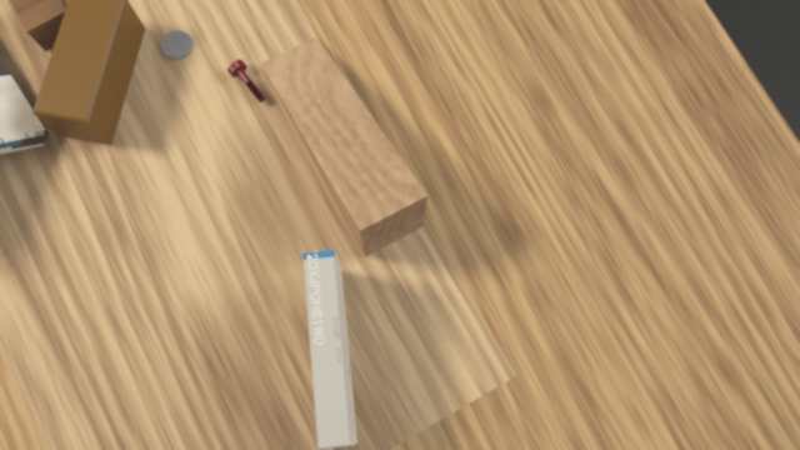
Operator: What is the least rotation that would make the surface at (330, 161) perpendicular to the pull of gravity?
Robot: About 25 degrees
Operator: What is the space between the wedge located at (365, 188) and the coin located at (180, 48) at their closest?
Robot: About 46mm
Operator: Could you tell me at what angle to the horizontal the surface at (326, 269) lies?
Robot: About 0 degrees
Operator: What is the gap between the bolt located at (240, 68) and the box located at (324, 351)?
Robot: About 116mm
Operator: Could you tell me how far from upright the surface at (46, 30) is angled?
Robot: About 0 degrees
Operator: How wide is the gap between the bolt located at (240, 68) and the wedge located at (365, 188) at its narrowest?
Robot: About 8mm
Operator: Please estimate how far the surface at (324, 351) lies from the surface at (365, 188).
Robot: About 93mm
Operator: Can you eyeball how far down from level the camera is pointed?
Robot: About 76 degrees
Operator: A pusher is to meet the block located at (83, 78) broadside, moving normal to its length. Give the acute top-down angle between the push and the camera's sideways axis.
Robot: About 10 degrees
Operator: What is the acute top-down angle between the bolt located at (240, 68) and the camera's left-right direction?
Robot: About 52 degrees
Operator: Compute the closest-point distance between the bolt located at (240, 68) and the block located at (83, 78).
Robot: About 62mm
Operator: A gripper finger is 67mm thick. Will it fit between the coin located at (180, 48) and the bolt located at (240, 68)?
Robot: Nope
